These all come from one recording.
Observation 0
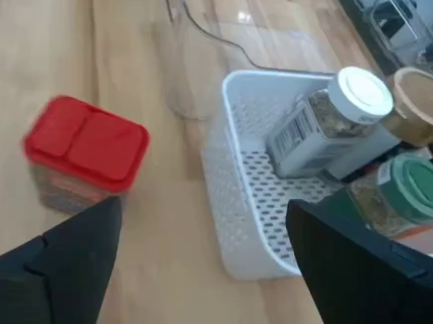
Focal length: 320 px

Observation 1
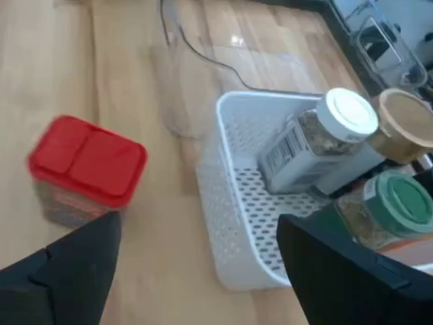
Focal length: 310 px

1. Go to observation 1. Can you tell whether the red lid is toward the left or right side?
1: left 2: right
1
